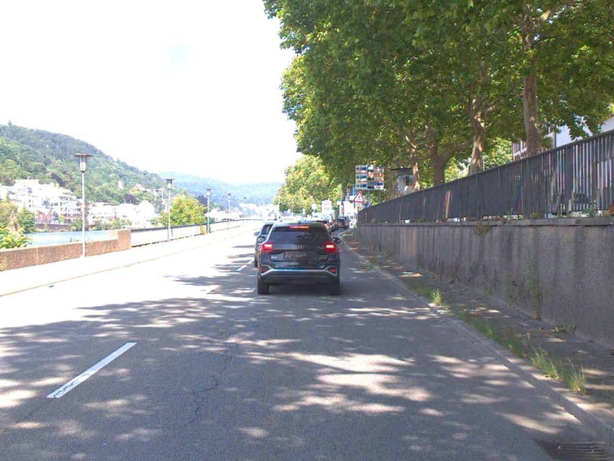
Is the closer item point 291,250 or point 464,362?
point 464,362

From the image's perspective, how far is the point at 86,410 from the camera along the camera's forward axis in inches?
255

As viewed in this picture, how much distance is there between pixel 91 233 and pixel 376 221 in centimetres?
1495

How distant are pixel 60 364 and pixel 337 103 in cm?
3270

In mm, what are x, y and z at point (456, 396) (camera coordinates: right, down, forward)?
(1349, 1426, 7079)

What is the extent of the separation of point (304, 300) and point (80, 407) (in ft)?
30.3

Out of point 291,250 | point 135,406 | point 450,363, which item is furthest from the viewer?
point 291,250

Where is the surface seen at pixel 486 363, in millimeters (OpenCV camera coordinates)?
(2025, 1426, 8851)

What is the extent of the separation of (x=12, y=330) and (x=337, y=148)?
135ft

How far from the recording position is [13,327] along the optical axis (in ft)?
39.4

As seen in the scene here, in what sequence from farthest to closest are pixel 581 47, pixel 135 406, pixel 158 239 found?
pixel 158 239 > pixel 581 47 > pixel 135 406

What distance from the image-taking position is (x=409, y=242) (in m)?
27.6

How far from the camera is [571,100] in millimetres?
32911

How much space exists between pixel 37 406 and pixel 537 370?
4.76m

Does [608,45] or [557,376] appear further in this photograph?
[608,45]

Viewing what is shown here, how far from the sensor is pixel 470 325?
1122 cm

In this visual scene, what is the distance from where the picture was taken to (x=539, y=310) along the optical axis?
11729mm

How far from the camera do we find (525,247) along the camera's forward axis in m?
12.8

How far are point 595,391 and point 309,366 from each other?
9.86 ft

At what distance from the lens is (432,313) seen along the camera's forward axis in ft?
44.0

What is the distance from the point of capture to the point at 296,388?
24.1 ft

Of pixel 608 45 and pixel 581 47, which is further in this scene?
pixel 581 47

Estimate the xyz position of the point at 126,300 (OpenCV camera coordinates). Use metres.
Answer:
(-3.60, 1.33, 15.84)
